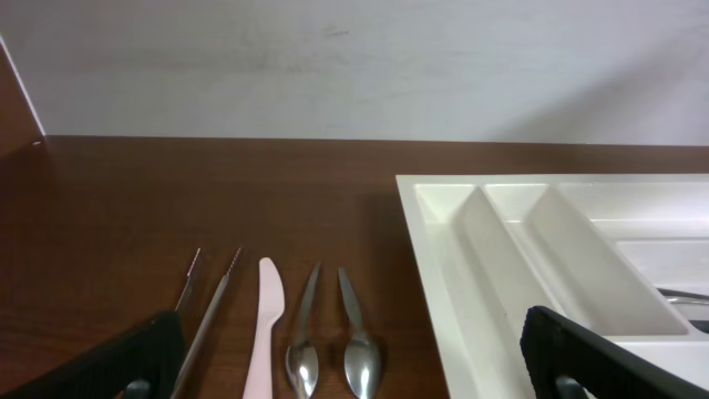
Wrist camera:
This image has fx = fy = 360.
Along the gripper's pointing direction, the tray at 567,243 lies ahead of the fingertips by 0.237 metres.
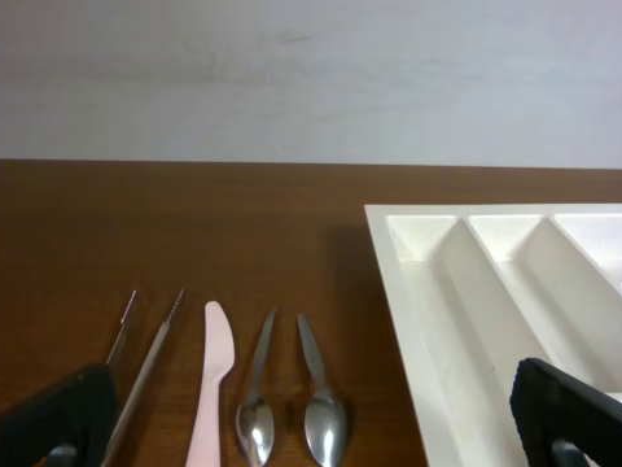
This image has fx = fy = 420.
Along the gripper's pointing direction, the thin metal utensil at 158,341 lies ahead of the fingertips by 0.183 metres.
